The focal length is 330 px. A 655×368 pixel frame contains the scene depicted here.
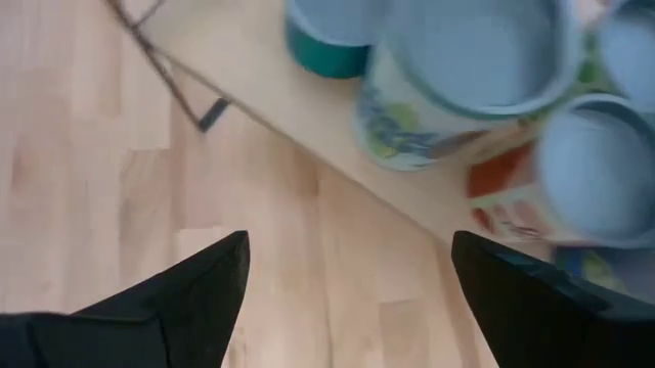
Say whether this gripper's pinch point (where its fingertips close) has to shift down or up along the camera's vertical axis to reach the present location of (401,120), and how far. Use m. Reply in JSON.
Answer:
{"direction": "up", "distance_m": 0.045}

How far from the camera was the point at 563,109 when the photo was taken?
0.441ft

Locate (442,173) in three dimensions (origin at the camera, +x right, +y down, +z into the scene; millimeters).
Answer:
(67, -7, 189)

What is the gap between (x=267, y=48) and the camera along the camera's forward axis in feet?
0.628

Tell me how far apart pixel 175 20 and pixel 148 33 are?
0.016 meters

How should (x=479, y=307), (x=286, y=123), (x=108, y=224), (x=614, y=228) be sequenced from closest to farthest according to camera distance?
(x=479, y=307)
(x=614, y=228)
(x=286, y=123)
(x=108, y=224)

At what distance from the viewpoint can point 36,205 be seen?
29.4 cm

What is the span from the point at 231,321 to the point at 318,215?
23.5cm

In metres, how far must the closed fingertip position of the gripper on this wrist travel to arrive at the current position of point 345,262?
0.216

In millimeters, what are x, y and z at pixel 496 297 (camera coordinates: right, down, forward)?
(44, 29, 84)

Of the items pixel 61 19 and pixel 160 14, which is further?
pixel 61 19

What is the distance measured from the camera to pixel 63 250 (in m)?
0.290

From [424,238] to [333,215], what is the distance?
0.311ft

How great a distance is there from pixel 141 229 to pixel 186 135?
3.84 inches

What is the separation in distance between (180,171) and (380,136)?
0.751ft

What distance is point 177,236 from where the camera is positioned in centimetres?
30.4

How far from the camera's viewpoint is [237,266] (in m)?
0.093

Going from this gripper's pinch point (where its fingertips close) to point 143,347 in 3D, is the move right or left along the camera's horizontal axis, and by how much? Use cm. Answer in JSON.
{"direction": "left", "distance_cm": 4.0}

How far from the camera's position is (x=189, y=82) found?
0.334 m

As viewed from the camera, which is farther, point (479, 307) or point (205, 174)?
point (205, 174)

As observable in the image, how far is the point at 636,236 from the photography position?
13.3cm

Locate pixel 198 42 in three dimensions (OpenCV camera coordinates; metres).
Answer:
(-0.072, -0.082, 0.187)

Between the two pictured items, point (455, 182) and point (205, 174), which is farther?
point (205, 174)

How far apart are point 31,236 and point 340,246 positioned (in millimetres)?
276

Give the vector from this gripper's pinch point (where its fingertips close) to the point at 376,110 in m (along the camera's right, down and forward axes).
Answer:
(0.012, -0.051, 0.035)

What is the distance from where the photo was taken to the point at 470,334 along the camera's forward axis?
0.319 meters

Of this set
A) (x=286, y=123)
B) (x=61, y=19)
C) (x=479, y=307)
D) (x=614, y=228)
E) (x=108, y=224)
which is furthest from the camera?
(x=61, y=19)
